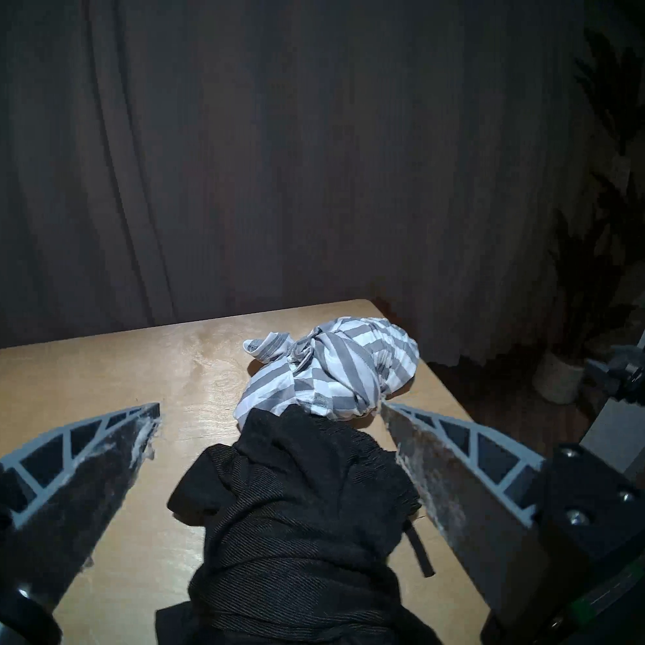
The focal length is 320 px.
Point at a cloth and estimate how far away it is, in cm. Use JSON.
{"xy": [338, 370], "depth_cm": 34.8}
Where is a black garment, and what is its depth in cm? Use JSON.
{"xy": [303, 505], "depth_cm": 19.6}
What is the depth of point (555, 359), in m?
1.21
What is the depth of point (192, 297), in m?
1.09
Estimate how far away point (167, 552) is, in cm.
25.6
